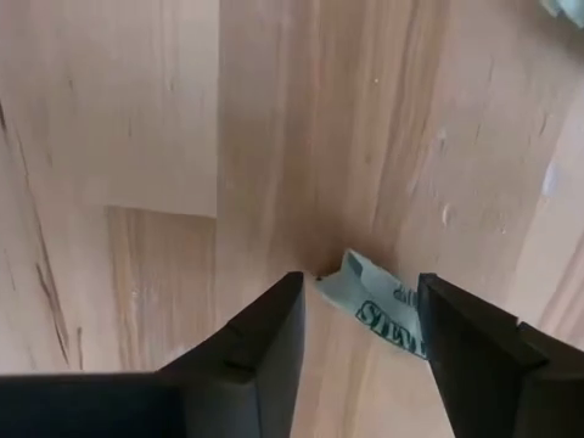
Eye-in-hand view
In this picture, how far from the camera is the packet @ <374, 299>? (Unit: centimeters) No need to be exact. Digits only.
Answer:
11
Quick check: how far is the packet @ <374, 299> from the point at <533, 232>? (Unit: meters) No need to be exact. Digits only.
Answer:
0.05
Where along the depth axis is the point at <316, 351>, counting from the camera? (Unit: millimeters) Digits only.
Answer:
125
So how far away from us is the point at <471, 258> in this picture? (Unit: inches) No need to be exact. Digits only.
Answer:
4
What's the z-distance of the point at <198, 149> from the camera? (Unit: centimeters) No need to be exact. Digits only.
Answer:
10
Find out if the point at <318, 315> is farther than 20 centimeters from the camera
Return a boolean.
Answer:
False
